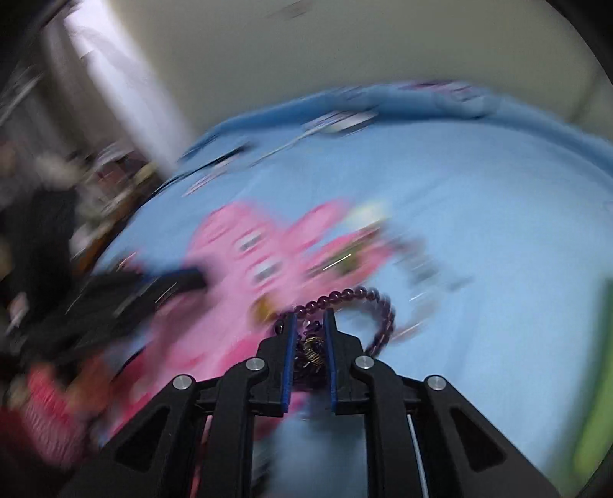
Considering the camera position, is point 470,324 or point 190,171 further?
point 190,171

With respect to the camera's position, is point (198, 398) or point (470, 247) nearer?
point (198, 398)

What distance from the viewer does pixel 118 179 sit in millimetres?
579

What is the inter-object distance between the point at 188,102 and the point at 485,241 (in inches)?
29.39

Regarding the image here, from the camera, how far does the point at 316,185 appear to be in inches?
8.46

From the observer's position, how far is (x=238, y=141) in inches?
15.81

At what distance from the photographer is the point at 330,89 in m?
0.300

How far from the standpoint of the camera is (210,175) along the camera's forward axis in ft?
1.156

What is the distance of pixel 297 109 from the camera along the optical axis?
34.9cm

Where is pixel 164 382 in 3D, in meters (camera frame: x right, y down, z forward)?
(-0.119, 0.100, 0.148)

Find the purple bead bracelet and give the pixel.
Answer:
[360, 303]

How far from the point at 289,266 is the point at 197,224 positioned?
166 mm

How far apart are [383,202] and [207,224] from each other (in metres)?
0.195

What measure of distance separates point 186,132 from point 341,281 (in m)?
0.761

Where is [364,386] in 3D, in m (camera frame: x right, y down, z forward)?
(0.019, 0.041, 0.068)

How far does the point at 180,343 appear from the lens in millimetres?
166

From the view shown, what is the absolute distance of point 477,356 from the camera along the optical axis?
0.284ft

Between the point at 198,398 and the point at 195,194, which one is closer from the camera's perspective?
the point at 198,398
